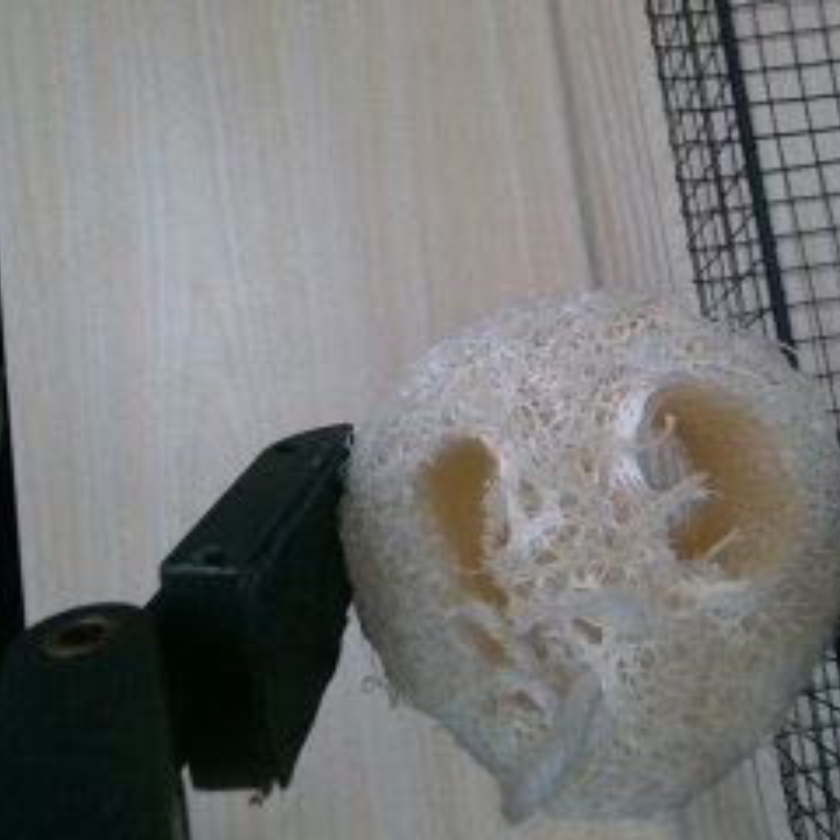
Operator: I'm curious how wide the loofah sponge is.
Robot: 5.6 centimetres
